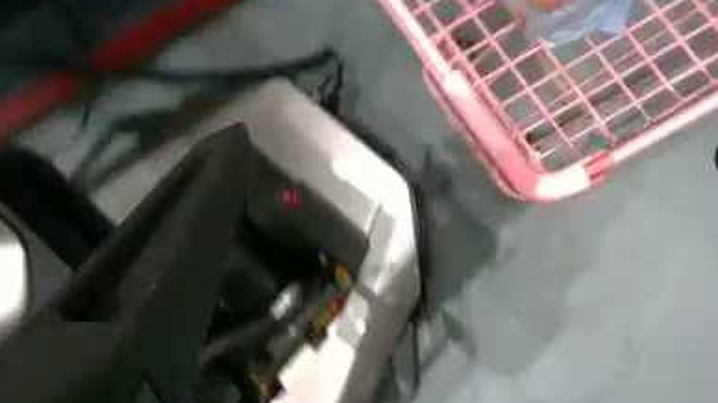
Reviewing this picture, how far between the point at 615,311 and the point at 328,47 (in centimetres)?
63.6

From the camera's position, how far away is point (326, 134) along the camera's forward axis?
84.2 cm

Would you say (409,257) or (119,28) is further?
(119,28)

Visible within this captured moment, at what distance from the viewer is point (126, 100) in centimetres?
112.2

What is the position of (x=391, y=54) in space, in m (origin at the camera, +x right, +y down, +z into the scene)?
(0.049, -0.244, 1.013)

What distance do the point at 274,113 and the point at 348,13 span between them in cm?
27.0

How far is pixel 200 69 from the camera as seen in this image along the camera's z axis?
1.09 metres

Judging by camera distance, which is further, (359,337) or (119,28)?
(119,28)

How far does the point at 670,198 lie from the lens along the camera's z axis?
0.91 meters

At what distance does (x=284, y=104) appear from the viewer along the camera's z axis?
2.814ft

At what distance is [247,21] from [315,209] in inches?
16.10

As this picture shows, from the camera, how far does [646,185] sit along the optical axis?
914 millimetres

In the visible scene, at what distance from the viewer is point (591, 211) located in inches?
36.81

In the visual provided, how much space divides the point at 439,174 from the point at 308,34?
1.078ft

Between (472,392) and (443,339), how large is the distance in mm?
97

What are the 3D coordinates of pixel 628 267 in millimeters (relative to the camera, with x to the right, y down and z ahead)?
(416, 105, 927)

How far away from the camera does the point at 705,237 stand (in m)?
0.90

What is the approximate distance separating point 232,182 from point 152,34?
107.7cm

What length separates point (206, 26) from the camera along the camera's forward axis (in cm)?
108.6

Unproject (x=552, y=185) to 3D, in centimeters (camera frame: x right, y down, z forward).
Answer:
(9.5, -0.7, 29.9)
